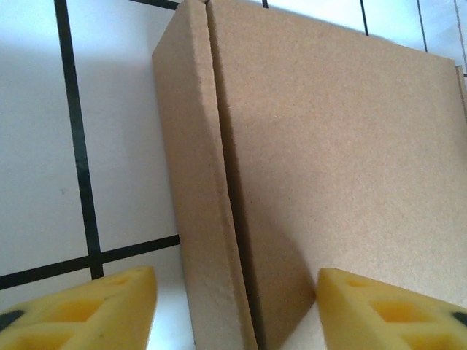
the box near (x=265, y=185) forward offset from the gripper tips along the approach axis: 1.0 centimeters.
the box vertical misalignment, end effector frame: 3.0 centimeters up.
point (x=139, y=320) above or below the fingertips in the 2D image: Below.
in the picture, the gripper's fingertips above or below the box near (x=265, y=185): Below.
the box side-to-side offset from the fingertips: 0.9 centimeters to the right.
